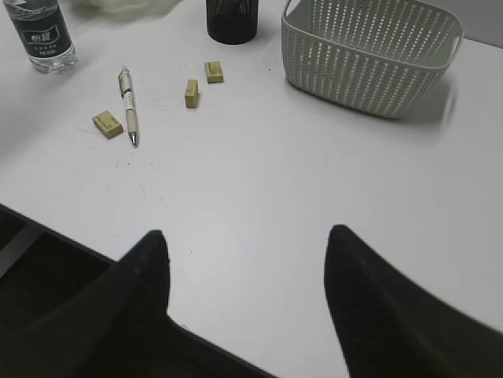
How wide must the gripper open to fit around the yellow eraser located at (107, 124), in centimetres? Somewhere near 2.3 centimetres.
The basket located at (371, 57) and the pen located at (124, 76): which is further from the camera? That would be the pen.
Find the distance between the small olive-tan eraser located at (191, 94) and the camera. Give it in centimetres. 47.7 centimetres or so.
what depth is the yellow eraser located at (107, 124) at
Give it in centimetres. 45.0 centimetres, roughly.
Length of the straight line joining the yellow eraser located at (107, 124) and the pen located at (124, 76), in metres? ~0.091 metres
